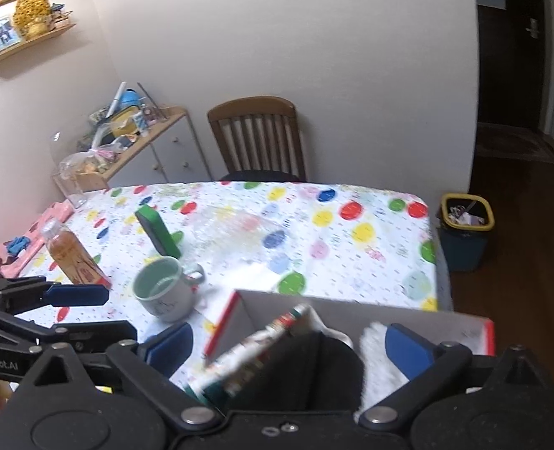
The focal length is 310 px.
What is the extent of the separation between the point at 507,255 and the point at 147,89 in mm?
1929

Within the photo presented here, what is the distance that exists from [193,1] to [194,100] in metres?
0.48

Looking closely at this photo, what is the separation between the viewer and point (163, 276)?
18.83 inches

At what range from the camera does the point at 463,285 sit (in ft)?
3.79

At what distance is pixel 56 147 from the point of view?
967mm

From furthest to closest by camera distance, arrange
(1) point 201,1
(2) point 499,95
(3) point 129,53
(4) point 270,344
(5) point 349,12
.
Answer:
(2) point 499,95 → (3) point 129,53 → (1) point 201,1 → (5) point 349,12 → (4) point 270,344

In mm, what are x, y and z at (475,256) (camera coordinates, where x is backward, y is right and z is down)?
(-1134, 848, 119)

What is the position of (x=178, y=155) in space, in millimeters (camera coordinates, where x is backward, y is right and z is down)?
(-1340, -445, -319)

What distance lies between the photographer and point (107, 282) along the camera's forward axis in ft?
1.78

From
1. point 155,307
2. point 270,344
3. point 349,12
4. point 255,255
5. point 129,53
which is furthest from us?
point 129,53

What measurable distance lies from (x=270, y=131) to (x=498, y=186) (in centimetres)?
145.7

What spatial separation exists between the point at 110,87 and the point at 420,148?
4.791 feet

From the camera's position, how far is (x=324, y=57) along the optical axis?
1.05 meters

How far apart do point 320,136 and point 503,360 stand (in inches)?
50.39

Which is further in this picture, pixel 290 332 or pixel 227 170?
pixel 227 170

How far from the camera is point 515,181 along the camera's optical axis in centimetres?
160.0

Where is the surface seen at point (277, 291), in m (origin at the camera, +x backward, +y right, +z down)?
(-0.456, 0.000, 0.098)

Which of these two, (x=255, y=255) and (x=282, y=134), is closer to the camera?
(x=255, y=255)

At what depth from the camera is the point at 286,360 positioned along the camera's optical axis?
0.25m

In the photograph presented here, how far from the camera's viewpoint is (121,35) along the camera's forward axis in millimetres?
1156

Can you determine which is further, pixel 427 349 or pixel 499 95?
pixel 499 95

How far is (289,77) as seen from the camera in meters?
1.14

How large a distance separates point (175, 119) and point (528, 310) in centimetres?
176.2
